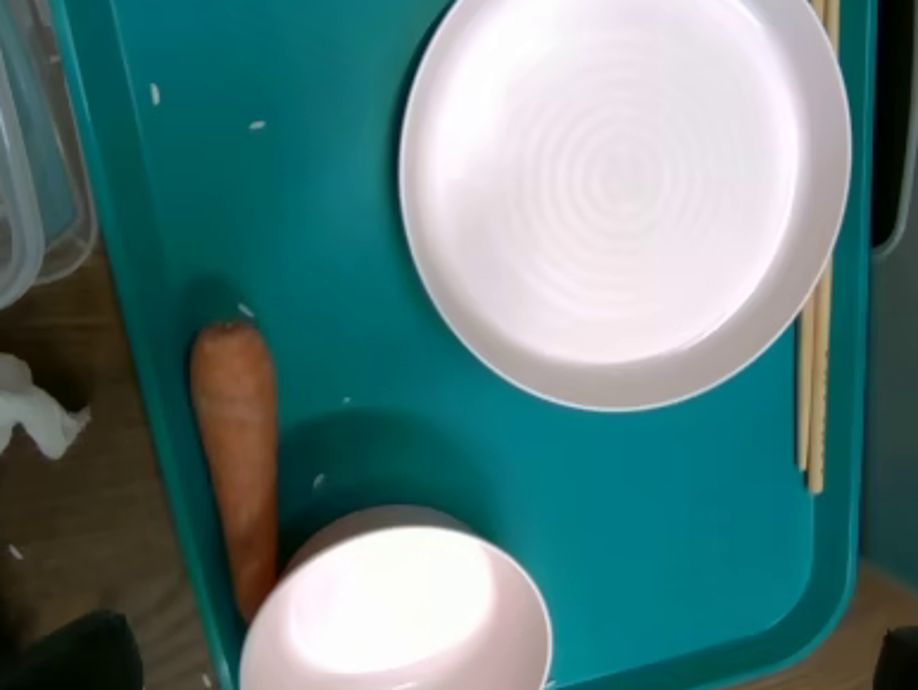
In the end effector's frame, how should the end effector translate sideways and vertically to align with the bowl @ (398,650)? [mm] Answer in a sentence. The alignment correction needed for the bowl @ (398,650) in gripper coordinates is 47 millimeters to the left and 182 millimeters down.
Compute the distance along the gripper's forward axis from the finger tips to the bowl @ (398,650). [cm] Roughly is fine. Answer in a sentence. Moving straight along its axis, the tool tip reaches the level of the bowl @ (398,650) after 18 centimeters.
